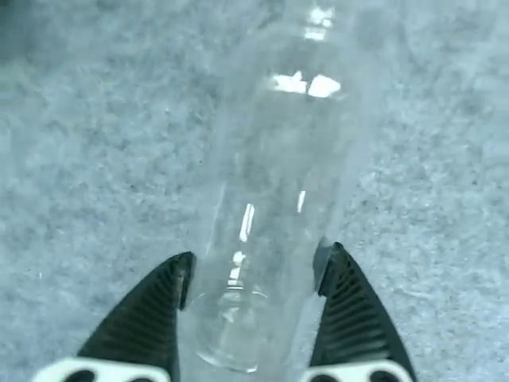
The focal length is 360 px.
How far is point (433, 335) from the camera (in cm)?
15.7
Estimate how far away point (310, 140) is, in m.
0.120
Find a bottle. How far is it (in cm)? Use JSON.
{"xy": [296, 121], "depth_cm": 11.8}
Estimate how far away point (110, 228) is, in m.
0.141
